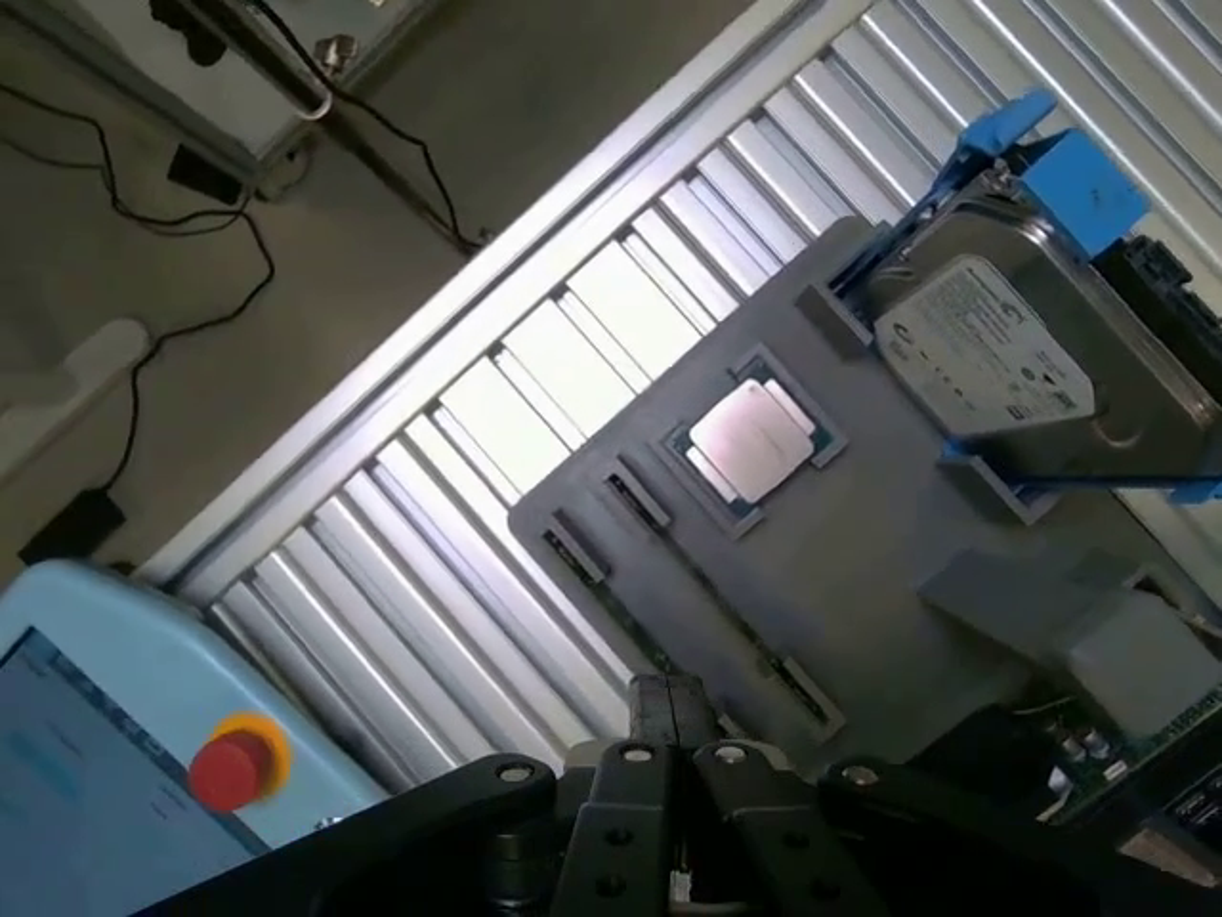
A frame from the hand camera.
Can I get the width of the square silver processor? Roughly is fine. 5 centimetres.
